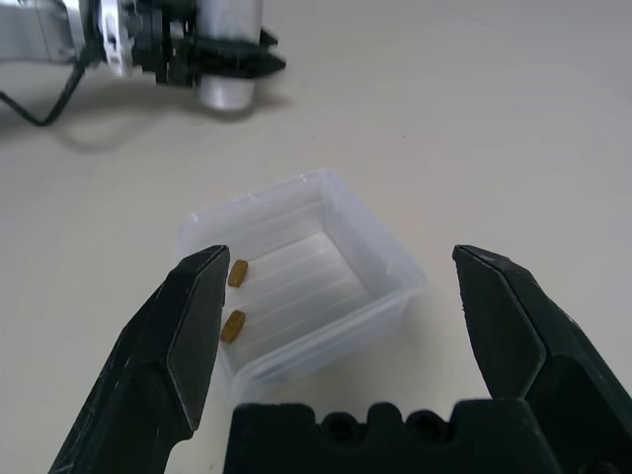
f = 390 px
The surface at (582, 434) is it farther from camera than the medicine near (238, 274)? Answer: no
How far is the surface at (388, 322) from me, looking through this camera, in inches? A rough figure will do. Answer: 8 inches.
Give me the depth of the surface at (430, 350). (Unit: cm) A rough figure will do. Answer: Somewhere near 21 centimetres.
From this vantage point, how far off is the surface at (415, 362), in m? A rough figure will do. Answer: Approximately 0.20 metres.
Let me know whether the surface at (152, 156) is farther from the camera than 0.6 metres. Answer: no
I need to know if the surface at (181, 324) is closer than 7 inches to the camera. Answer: yes
